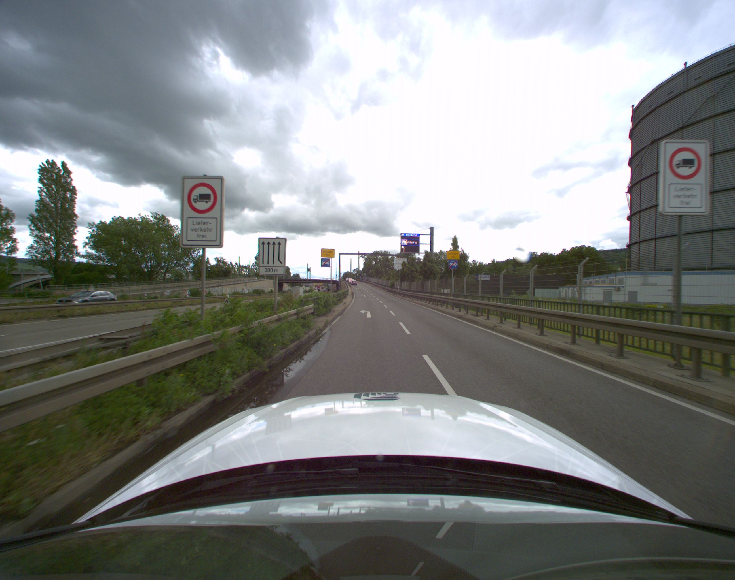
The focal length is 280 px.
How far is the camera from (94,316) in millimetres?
16865

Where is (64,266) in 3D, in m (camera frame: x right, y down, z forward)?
(-48.02, -3.33, 42.90)

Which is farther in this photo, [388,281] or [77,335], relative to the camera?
[388,281]

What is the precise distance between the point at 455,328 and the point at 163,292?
52.5 m

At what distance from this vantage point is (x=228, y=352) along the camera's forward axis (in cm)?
470

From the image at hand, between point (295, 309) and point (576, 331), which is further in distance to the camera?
point (295, 309)

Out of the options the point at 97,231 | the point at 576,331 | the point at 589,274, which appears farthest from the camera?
the point at 97,231

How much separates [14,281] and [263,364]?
62519 millimetres

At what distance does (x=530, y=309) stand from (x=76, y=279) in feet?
226

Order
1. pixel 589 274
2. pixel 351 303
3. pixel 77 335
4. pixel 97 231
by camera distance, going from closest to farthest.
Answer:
pixel 589 274, pixel 77 335, pixel 351 303, pixel 97 231

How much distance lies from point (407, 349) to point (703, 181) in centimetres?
642

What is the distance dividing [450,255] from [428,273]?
33.2 feet

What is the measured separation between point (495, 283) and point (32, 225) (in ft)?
212

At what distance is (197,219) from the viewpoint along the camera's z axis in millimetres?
5056

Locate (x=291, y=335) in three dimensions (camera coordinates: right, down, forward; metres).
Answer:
(-2.17, 1.24, 7.35)

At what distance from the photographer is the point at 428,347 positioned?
729cm

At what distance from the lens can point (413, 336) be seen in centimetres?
901

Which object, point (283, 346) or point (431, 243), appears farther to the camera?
point (431, 243)

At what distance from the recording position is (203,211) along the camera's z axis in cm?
515

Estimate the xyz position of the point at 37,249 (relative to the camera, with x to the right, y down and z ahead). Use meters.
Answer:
(-50.86, -5.87, 41.67)

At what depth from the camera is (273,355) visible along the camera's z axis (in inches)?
231

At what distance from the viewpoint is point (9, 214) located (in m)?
39.8

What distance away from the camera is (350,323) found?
1218 centimetres
